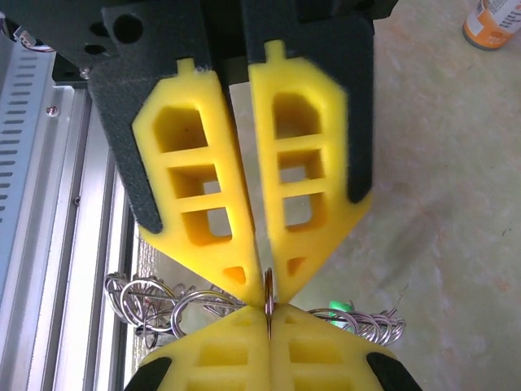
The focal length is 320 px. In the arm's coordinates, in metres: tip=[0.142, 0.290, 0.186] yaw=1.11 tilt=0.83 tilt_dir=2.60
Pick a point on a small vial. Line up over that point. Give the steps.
Small vial: at (491, 24)
Where the gripper would land: (252, 325)
Error right in the image: about 0.259 m
Error up in the image: about 0.294 m
Image right, in the arm's axes = (cos(yaw), sin(yaw)) = (cos(1.11), sin(1.11)) = (0.445, 0.896)
Image up, in the arm's axes = (-sin(yaw), cos(yaw)) = (-0.896, 0.445)
Move = error right * image right + error up * image up = 0.259 * (0.445, 0.896) + 0.294 * (-0.896, 0.445) = (-0.148, 0.363) m
New position = tip + move = (0.142, 0.290) + (-0.148, 0.363) = (-0.006, 0.653) m
Distance to move = sqrt((-0.148)^2 + 0.363^2) = 0.392 m
Lined up to begin with (within 0.02 m)? 0.392 >= 0.02, so no
